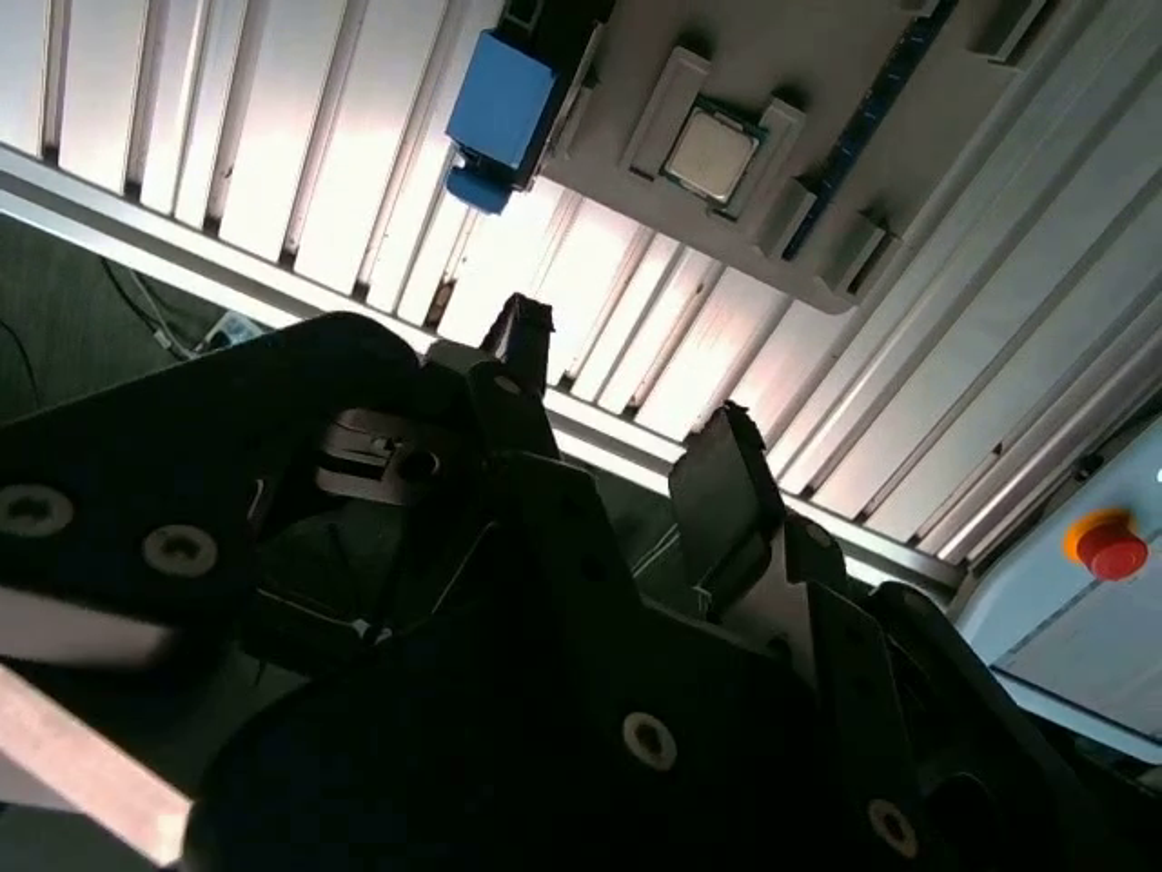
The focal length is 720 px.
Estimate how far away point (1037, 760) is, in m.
0.089
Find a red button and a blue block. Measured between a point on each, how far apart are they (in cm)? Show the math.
Red button: pixel (1112, 549), depth ≈ 36.7 cm
Blue block: pixel (505, 86), depth ≈ 17.8 cm
Difference in the image plane ≈ 32.7 cm
Depth difference = 36.7 - 17.8 = 18.9 cm
Total distance = sqrt(difference in the image plane^2 + depth difference^2) = sqrt(32.7^2 + 18.9^2) = 37.8 cm
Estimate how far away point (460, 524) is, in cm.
9.9
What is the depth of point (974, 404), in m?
0.394
